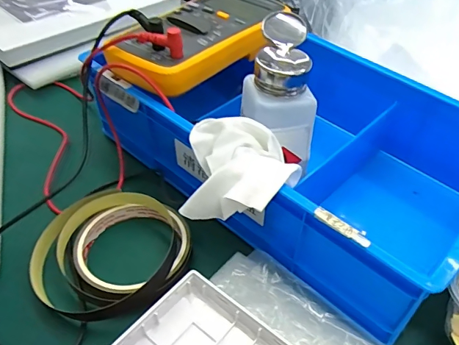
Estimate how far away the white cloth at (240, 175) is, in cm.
28.8
